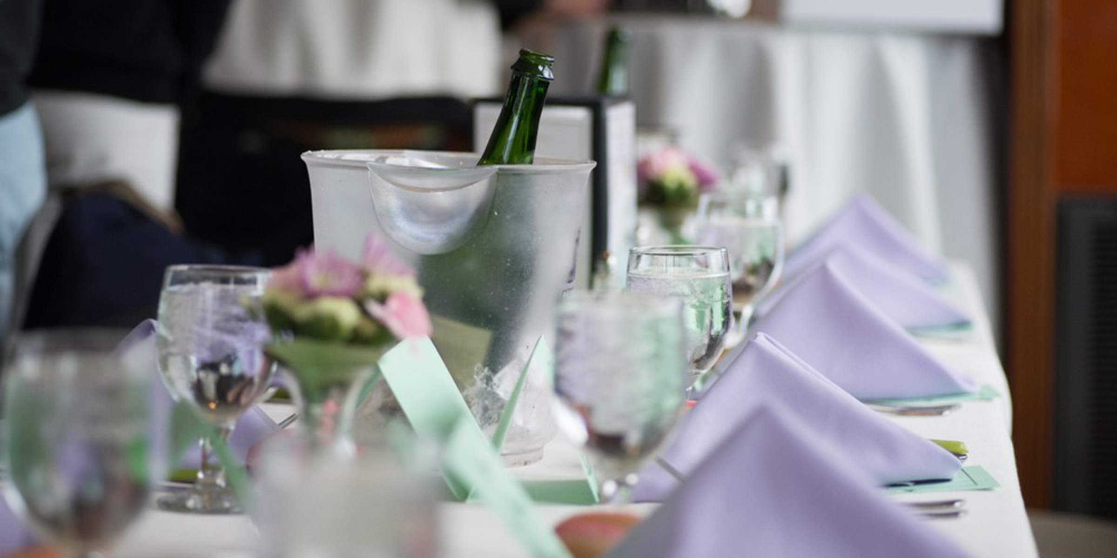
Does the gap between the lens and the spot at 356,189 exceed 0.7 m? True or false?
True
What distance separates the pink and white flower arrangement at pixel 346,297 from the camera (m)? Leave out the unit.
1.19
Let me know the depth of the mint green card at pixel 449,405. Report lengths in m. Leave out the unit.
1.35
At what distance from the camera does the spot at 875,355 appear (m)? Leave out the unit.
1.70
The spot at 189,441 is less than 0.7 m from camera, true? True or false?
False
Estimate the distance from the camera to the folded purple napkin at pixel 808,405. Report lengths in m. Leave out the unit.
1.42
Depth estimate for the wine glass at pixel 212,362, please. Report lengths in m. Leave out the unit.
1.28
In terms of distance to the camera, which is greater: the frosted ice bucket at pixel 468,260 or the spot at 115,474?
frosted ice bucket at pixel 468,260
